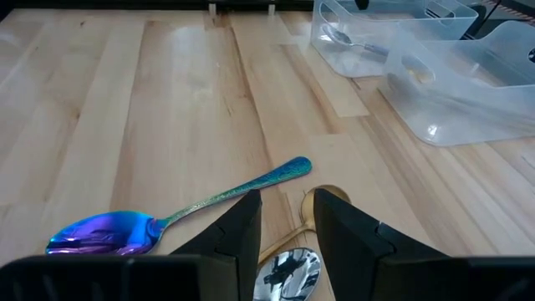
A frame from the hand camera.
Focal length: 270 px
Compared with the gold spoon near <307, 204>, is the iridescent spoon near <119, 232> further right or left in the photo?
left

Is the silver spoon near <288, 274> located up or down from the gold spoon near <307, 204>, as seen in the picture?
down

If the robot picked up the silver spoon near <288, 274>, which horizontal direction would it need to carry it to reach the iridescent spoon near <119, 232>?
left

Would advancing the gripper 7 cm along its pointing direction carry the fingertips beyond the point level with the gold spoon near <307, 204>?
no

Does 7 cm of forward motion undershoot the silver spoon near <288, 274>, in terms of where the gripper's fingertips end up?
no

